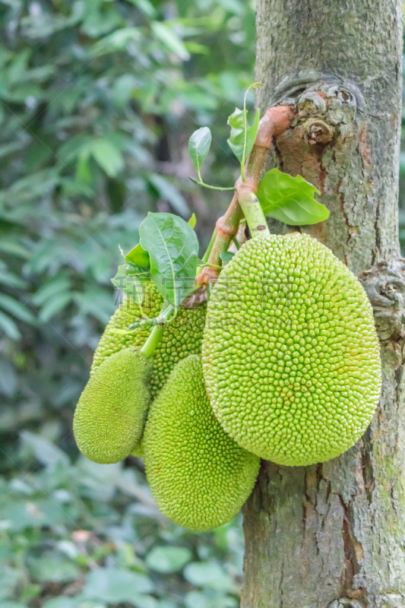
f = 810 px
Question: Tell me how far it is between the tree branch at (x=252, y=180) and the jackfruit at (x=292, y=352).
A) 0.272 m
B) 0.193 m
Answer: A) 0.272 m

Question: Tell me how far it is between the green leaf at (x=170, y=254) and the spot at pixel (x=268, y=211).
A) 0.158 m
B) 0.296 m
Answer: A) 0.158 m

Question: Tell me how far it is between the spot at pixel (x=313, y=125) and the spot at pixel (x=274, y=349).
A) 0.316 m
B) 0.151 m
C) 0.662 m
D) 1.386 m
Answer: A) 0.316 m

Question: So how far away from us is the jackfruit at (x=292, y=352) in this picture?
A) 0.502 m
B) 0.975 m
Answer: B) 0.975 m

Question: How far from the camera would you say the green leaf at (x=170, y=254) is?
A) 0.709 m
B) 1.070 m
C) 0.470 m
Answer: B) 1.070 m

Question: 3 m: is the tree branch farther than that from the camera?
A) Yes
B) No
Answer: B) No

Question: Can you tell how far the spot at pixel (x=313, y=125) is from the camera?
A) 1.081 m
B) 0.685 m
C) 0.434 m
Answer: A) 1.081 m

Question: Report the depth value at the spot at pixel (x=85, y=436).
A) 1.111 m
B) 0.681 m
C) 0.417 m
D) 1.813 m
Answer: A) 1.111 m

